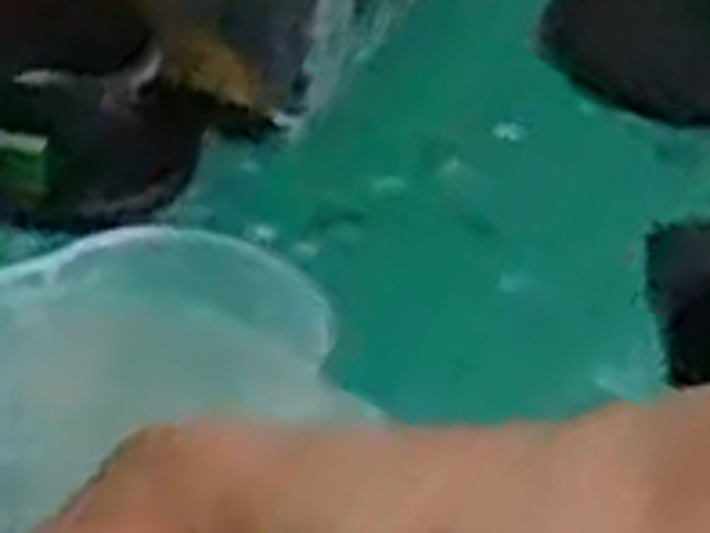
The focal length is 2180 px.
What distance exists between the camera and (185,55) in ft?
3.181

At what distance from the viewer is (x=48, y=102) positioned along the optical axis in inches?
36.31

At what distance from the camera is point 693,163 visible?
107.5 centimetres

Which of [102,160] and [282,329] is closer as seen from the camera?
[282,329]

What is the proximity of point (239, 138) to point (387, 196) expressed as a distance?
0.071m

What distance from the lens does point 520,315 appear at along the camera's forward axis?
0.941 meters

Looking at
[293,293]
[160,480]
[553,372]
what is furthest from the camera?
[553,372]

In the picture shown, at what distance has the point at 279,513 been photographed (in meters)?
0.338

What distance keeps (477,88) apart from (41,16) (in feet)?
0.743

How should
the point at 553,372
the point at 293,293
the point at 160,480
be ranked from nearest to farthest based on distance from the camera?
the point at 160,480
the point at 293,293
the point at 553,372

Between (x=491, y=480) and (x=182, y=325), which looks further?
(x=182, y=325)

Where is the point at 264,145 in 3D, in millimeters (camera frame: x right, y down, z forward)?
(-40, -53, 967)

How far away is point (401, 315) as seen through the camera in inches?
36.10

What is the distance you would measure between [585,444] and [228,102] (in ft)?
2.066

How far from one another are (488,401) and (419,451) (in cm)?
55.7

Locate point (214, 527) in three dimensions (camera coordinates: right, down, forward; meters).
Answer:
(-0.022, 0.040, 0.335)

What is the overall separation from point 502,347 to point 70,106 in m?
0.210

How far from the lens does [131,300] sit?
0.698m

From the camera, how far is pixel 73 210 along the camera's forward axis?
3.034 ft

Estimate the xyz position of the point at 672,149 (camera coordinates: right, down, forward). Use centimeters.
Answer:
(15.3, -5.6, 107.0)

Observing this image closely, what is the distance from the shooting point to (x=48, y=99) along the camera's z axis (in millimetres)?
922

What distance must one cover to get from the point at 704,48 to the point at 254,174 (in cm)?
29.4

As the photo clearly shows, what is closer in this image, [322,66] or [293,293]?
[293,293]
